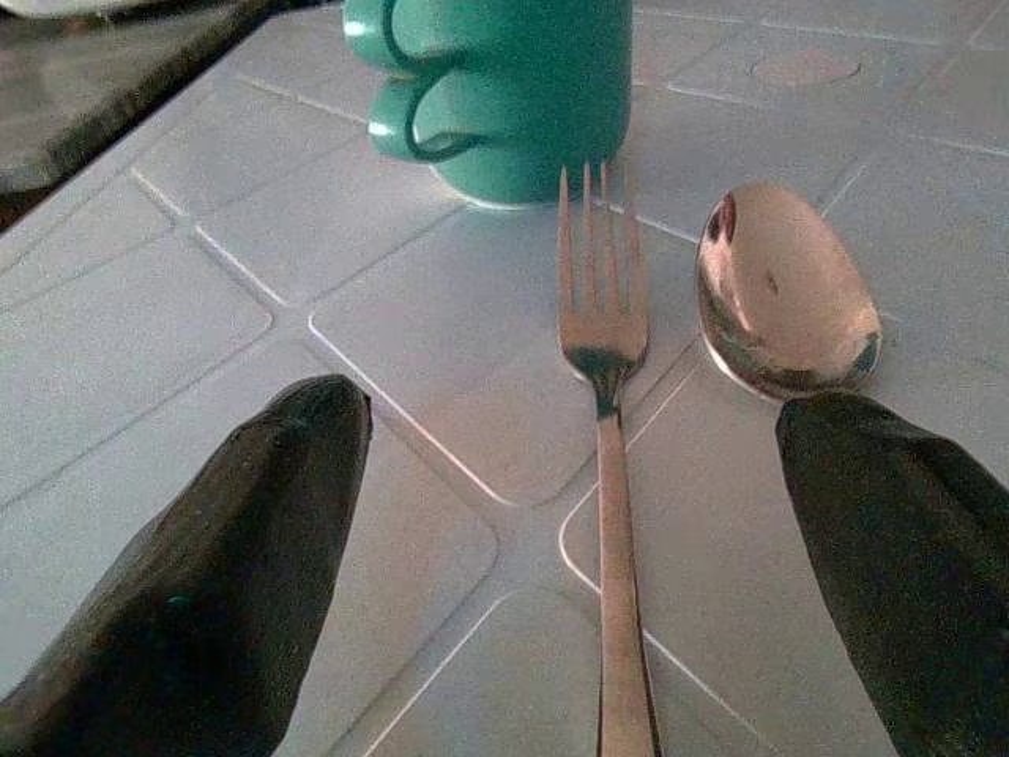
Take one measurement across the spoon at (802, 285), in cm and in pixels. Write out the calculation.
Actual size ≈ 3.7 cm
Edges: (698, 304), (860, 275)
Size in the image = √((860 − 698)² + (304 − 275)²) = 165 px
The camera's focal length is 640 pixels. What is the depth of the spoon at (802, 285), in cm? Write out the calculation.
Distance from the camera = focal length × actual size ÷ size in the image = 640 × 3.7 ÷ 165 = 14.4 cm
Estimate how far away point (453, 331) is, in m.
0.176
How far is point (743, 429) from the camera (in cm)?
13.7
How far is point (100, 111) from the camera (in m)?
0.425
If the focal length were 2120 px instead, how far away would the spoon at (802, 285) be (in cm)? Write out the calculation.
Distance from the camera = focal length × actual size ÷ size in the image = 2120 × 3.7 ÷ 165 = 47.5 cm
